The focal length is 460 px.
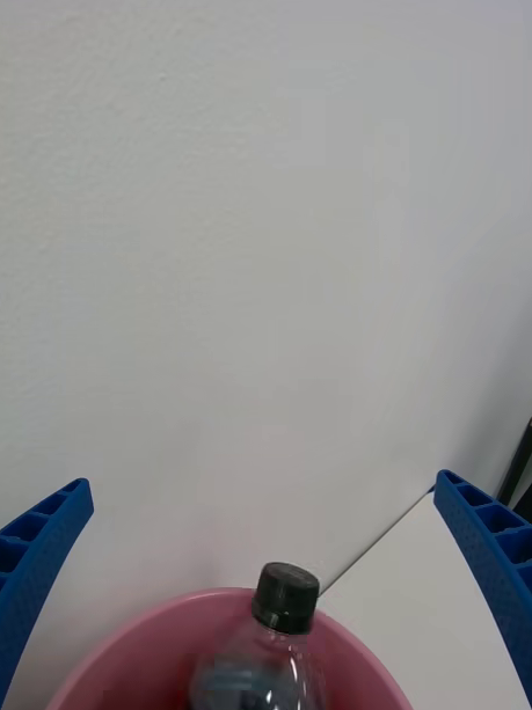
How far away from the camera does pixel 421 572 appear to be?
1.759ft

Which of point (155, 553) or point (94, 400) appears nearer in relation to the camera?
point (94, 400)

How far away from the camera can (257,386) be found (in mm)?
281

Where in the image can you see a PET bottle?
(264, 670)

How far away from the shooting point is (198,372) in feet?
0.79

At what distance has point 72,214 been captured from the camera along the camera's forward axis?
6.53 inches

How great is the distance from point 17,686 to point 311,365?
24.2 cm

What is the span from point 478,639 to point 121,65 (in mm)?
573

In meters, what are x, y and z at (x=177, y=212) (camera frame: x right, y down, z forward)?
(-0.038, -0.061, 0.197)

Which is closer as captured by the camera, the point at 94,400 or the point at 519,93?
the point at 94,400

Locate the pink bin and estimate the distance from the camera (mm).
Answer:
[363, 670], 223 mm

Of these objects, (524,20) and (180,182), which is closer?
(180,182)

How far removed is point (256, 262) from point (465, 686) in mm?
451

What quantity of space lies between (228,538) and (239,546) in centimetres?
2.0

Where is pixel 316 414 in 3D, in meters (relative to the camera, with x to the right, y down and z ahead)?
(0.039, 0.045, 0.346)

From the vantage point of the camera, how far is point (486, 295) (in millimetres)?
526

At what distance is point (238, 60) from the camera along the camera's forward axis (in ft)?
0.62

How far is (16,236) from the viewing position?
0.15m

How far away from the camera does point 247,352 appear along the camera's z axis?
26.3 centimetres
